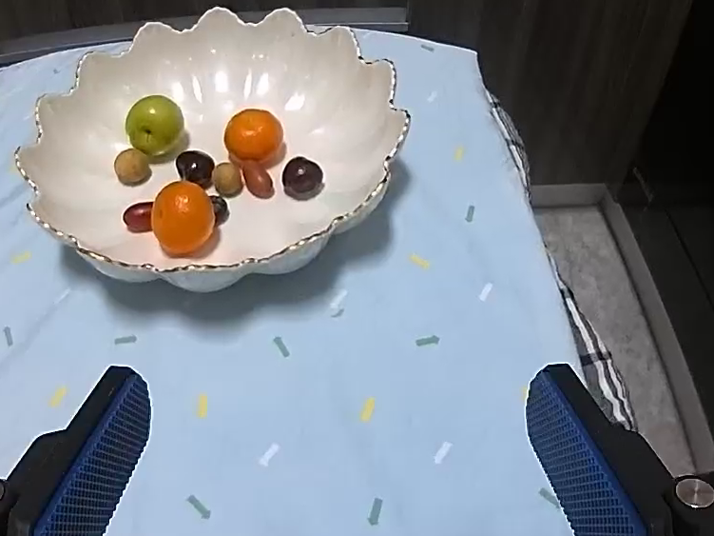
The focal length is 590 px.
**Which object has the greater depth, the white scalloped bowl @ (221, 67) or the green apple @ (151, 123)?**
The white scalloped bowl.

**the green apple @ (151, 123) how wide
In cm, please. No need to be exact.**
5cm.

